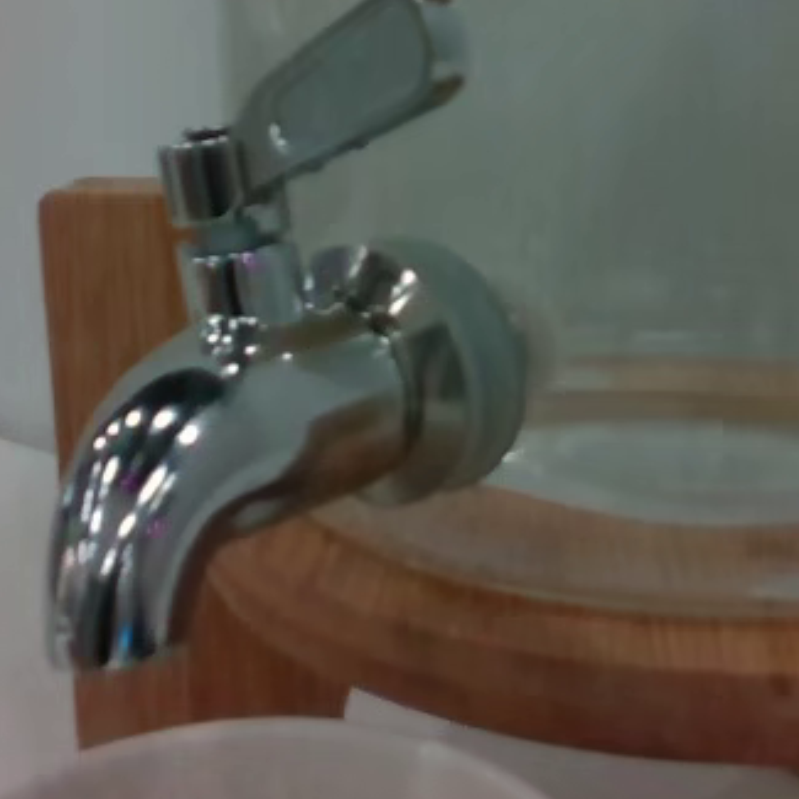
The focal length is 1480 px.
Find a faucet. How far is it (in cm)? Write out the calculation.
Location: (254, 411)
Edge pixels: (158, 154), (343, 493)
Apparent size = sqrt((343 - 158)**2 + (493 - 154)**2) = 386 px
Actual size ~ 4.5 cm
Depth = focal length * actual size / apparent size = 1480 * 4.5 / 386 = 17.3 cm
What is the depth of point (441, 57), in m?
0.131
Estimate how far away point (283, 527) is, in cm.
21.4
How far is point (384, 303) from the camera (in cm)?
18.1
